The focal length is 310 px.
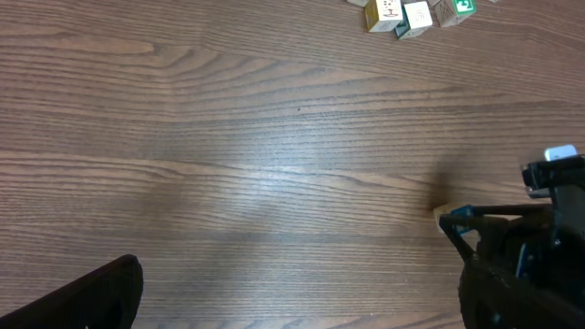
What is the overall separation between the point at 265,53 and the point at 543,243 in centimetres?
31.7

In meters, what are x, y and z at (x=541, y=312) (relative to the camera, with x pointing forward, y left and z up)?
(0.061, -0.051, -0.030)

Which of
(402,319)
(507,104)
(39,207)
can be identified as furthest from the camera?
(507,104)

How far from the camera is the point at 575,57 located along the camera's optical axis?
17.02 inches

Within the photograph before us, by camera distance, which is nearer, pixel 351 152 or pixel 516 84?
pixel 351 152

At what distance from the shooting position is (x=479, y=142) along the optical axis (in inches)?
15.33

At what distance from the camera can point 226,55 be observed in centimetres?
33.2

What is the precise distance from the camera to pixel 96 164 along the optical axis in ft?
0.977

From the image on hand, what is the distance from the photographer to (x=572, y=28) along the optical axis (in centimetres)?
43.5

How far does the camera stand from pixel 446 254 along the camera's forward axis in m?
0.369

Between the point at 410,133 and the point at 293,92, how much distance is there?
152 mm

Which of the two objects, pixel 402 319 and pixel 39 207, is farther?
pixel 402 319

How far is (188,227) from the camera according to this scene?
311 mm

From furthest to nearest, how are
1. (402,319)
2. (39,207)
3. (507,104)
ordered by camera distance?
(507,104) > (402,319) > (39,207)

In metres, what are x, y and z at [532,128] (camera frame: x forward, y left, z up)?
(0.408, -0.328, 0.049)

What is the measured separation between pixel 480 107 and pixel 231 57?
32.2 cm

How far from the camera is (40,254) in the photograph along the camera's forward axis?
28.3cm

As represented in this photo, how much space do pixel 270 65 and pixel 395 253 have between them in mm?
261

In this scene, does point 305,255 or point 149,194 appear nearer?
point 149,194

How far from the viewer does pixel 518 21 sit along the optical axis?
0.416 meters

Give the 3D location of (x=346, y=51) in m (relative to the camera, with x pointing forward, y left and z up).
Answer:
(0.361, -0.065, 0.134)

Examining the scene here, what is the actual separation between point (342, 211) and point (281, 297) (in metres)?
0.115

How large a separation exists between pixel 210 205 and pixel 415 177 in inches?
9.50
